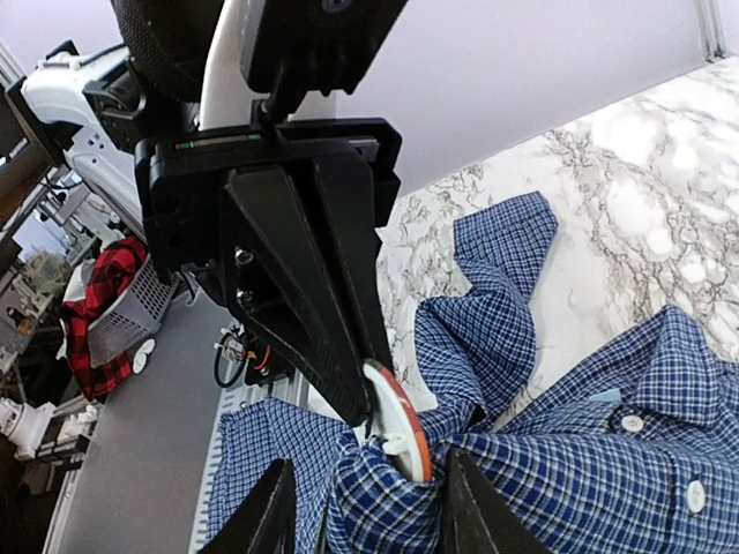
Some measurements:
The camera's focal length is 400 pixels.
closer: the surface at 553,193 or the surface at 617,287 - the surface at 617,287
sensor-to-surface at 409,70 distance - 19.2 inches
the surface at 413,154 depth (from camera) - 22.2 inches
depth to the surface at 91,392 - 24.2 inches
